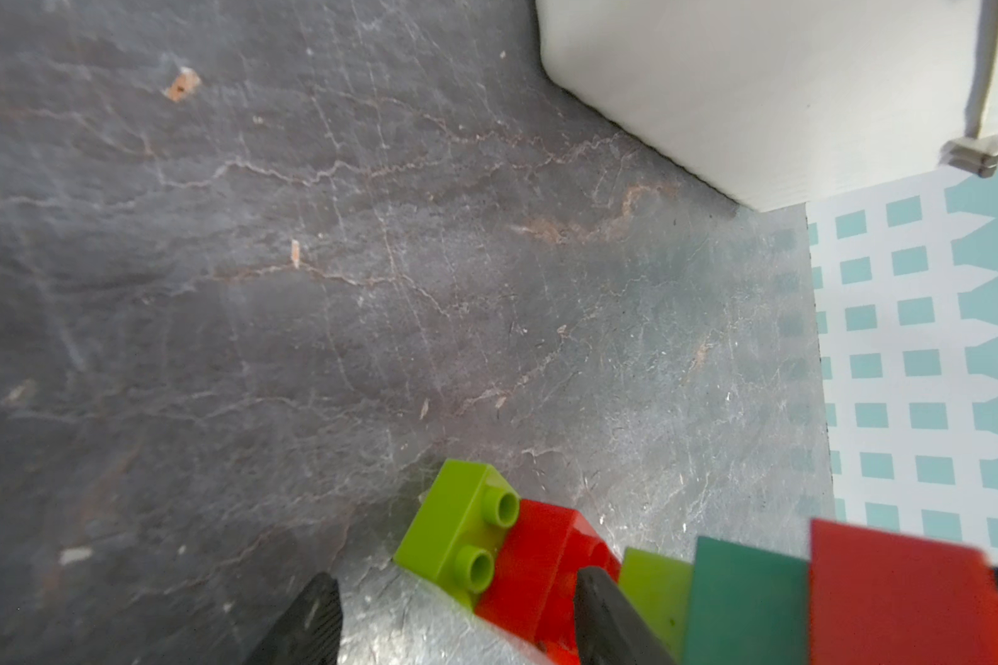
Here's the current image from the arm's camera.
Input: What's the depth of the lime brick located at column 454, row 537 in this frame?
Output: approximately 0.107m
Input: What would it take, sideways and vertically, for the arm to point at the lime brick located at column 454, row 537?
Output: 0.001m right; 0.002m up
